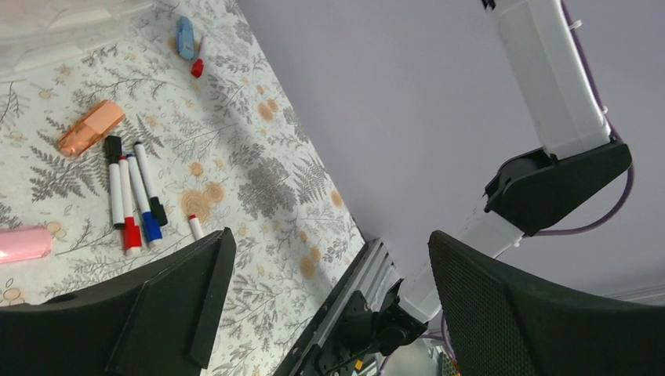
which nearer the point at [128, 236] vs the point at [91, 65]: The point at [128, 236]
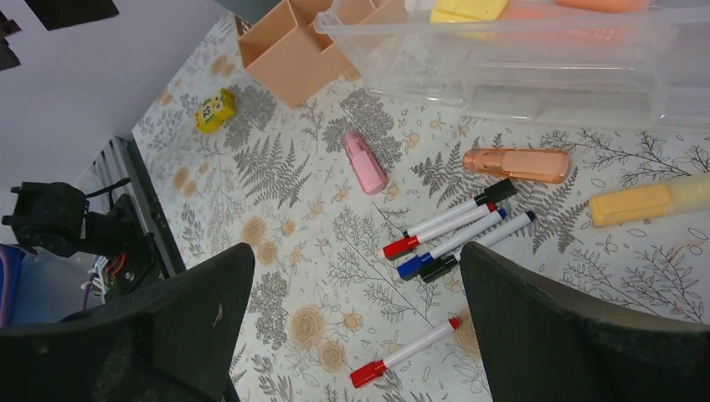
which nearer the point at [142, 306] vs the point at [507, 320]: The point at [142, 306]
